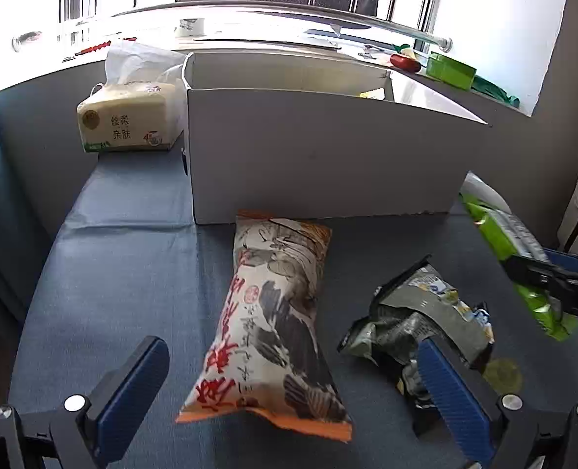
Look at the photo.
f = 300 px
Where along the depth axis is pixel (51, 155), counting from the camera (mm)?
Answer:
401
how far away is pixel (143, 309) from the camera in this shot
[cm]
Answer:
18
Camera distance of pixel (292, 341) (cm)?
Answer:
13
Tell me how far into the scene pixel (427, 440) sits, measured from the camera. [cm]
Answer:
14
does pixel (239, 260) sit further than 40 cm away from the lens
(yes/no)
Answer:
no
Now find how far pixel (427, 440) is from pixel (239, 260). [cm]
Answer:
16
